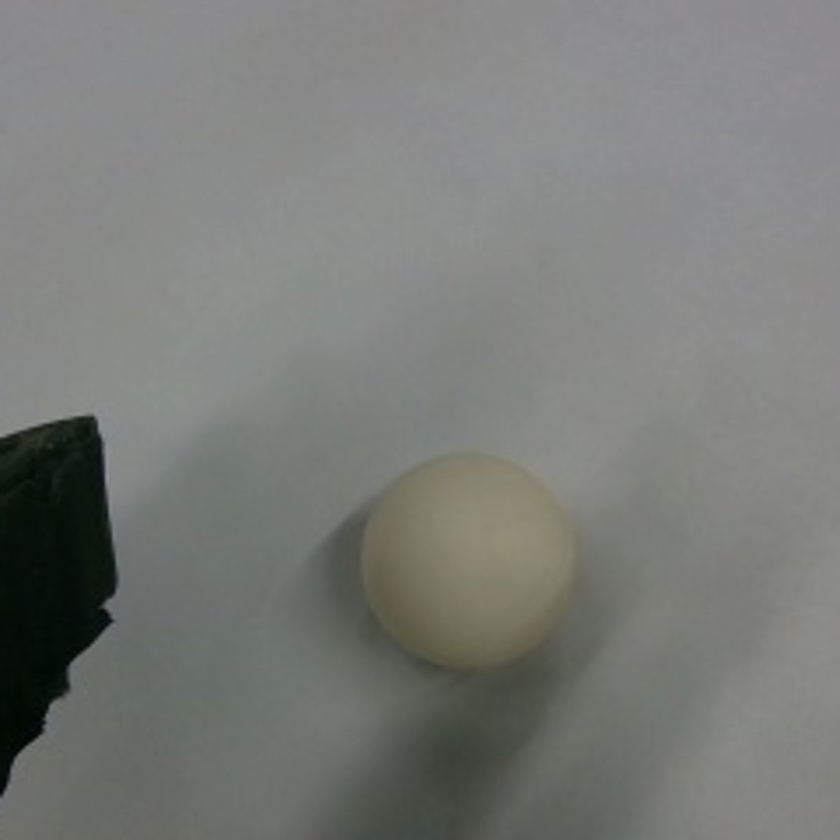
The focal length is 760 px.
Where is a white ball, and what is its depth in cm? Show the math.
Pixel: (467, 561)
Edges: (469, 453), (469, 670)
Size in the image = 670 - 453 = 217 px
Actual size ≈ 3.9 cm
Depth = focal length · actual size / size in the image = 760 · 3.9 / 217 = 13.7 cm
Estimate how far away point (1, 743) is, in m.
0.069
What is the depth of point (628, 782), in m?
0.145
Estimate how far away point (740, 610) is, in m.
0.160
